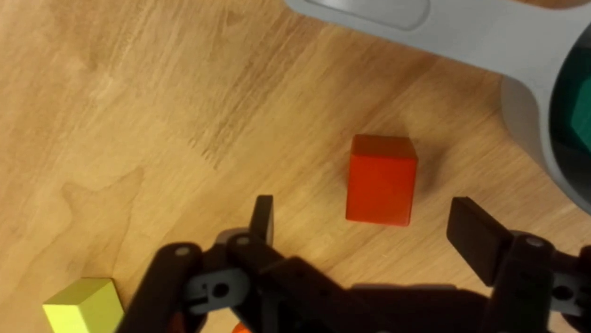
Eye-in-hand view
> Compute the depth of the wooden table seen at [182, 116] in camera coordinates. Answer in mm.
Estimated at 192 millimeters.
> What's the distance from my viewpoint to the orange block seen at [381, 186]? Answer in mm.
The camera is 147 millimeters from the orange block seen at [381, 186].
> Has the grey cup seen at [523, 110] got more than 100 millimeters of space between it and the camera? Reply YES or NO.
YES
> Out of the spot at [288, 251] and the spot at [155, 259], which is closer in?
The nearer one is the spot at [155, 259].
